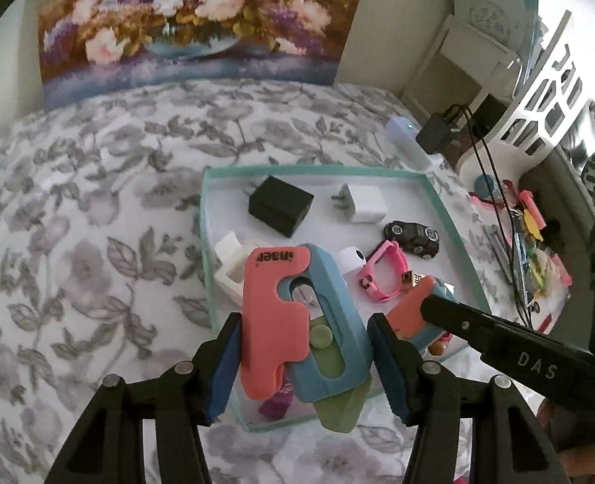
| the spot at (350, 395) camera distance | 9.3 cm |
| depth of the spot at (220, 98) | 34.9 cm |
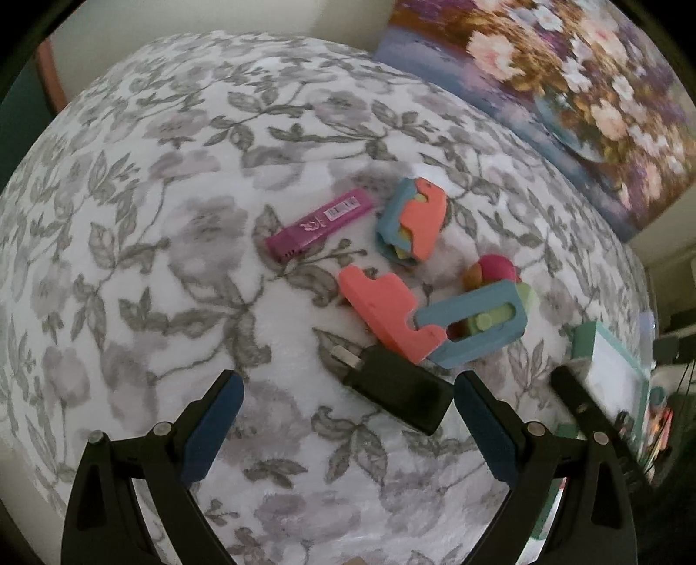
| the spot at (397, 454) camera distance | 14.9 cm |
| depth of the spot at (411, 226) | 17.2 cm |
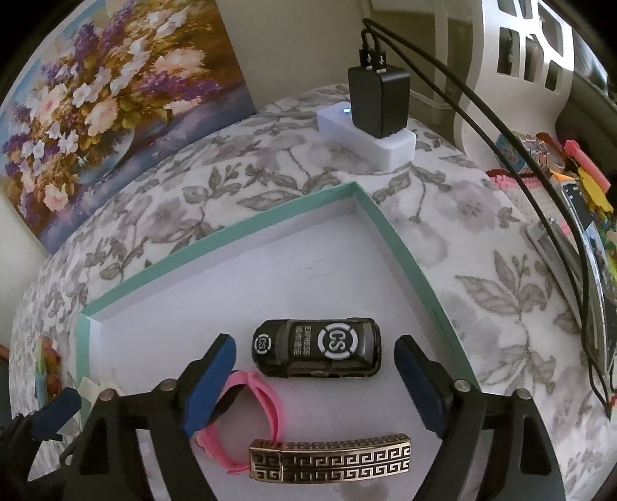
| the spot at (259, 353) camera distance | 12.4 cm |
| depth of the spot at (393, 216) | 17.8 cm |
